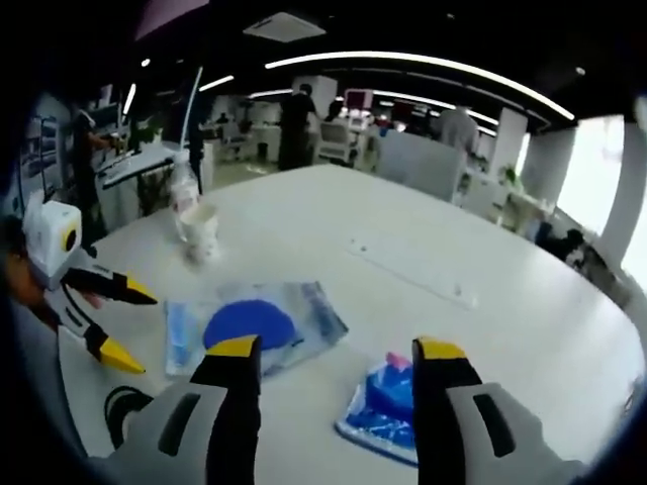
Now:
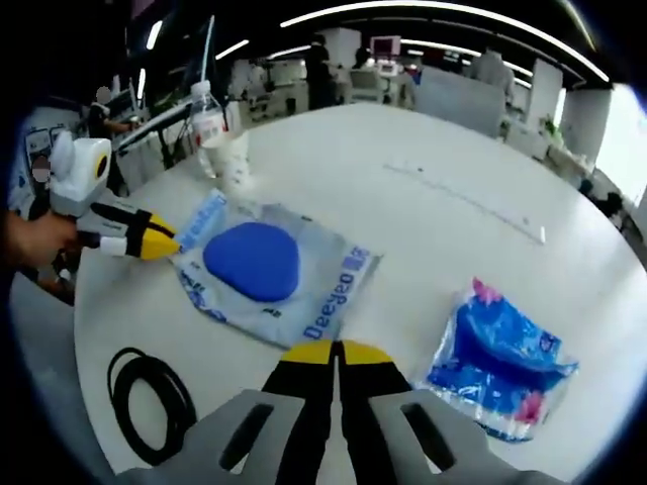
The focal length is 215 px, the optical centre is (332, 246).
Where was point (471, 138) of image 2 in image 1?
[423, 205]
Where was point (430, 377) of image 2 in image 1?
[348, 420]
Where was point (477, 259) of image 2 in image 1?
[400, 333]
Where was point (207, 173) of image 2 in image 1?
[182, 238]
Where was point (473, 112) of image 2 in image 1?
[431, 173]
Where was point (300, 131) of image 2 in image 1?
[265, 199]
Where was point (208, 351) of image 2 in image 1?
hidden
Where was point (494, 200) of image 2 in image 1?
[430, 274]
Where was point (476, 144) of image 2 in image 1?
[427, 212]
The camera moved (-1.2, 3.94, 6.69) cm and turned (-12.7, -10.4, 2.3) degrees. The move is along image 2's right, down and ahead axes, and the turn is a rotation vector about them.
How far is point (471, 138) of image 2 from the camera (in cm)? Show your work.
Match in image 1: (423, 205)
Lens distortion: too large to triangulate
Depth by eye ≈ 50.7 cm
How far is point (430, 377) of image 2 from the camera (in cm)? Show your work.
Match in image 1: (348, 420)
Lens distortion: too large to triangulate
Depth by eye ≈ 10.5 cm
